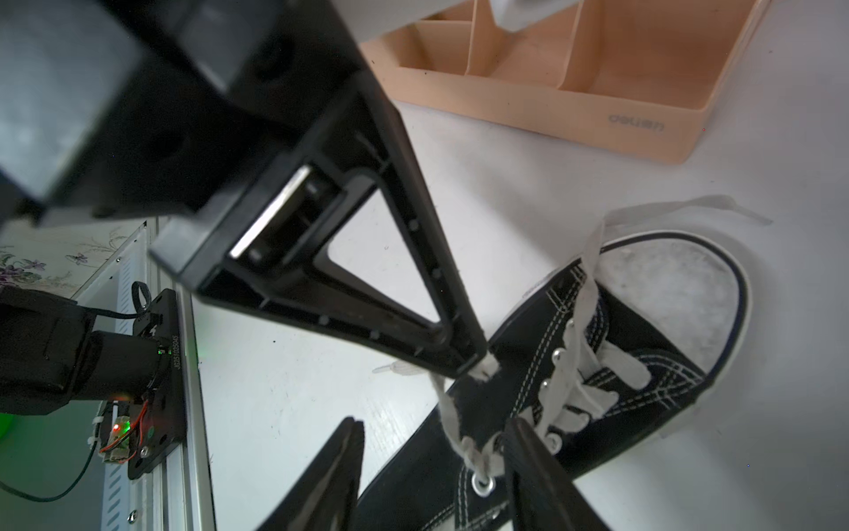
To set a sponge in the same half of the image as the shoe, should the robot put it in the right or left half?
=> Right
Which way should the gripper move sideways to bump into the shoe, right or left, from the camera's view?
=> Right
